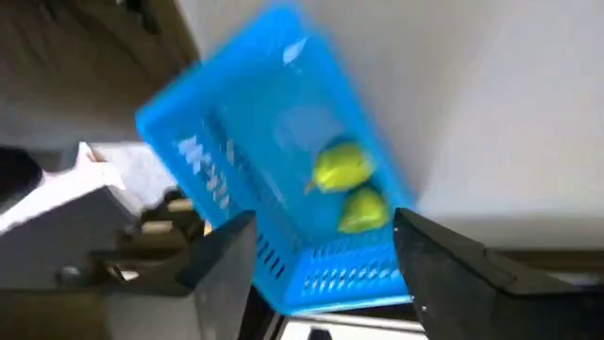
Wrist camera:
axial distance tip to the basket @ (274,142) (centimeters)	12
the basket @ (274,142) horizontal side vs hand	left
